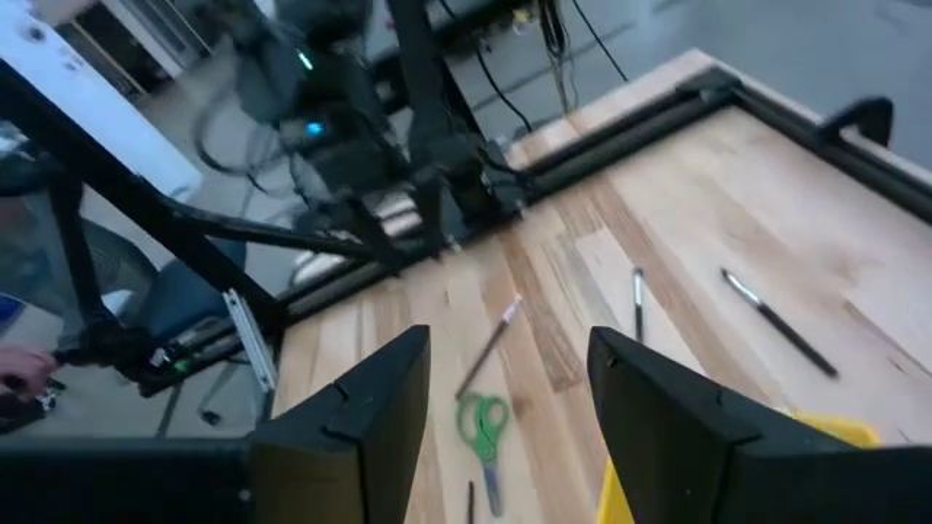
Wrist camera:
- Left or right: which way must the jaws travel to line up with the dark handle at (794, 336)?
A. left B. right
- B.
- Estimate how much forward motion is left before the fingertips draw level with the dark handle at (794, 336).
A. 425 mm B. 251 mm
- B.
